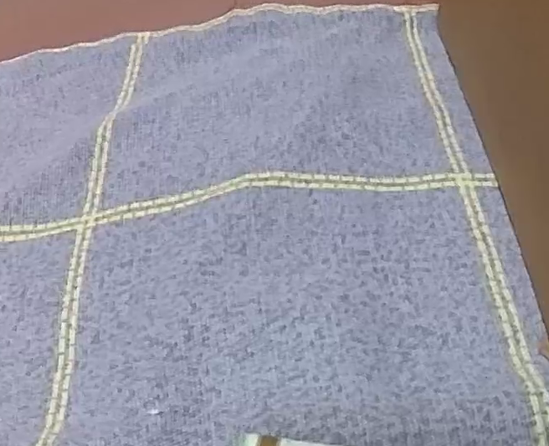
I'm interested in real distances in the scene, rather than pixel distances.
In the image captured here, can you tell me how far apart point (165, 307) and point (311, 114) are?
0.349 feet

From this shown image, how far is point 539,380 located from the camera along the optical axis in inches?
6.42

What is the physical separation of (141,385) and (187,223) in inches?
2.56

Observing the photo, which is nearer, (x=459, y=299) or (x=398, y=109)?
(x=459, y=299)

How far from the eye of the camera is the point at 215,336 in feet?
0.605

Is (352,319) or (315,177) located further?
(315,177)

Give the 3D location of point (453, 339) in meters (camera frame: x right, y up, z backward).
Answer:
(0.053, -0.034, -0.177)

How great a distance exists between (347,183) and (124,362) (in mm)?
101

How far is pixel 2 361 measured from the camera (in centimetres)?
18.7

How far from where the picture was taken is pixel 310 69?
28.1 cm

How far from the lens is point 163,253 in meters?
0.211

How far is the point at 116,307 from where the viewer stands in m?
0.197

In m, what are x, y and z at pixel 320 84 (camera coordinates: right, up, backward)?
(0.019, 0.062, -0.272)

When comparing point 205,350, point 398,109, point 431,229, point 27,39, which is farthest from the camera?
point 27,39

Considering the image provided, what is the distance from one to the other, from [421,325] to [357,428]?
4.0 centimetres

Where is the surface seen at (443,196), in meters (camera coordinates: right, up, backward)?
(0.060, 0.011, -0.220)

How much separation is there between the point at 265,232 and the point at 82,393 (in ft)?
0.265

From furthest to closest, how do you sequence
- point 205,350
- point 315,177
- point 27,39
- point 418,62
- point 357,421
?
point 27,39 → point 418,62 → point 315,177 → point 205,350 → point 357,421

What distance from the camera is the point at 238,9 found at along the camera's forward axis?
330 mm

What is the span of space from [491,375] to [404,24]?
0.207 metres

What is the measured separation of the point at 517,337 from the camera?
0.175 meters

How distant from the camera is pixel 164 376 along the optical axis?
177mm

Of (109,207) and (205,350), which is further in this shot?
(109,207)
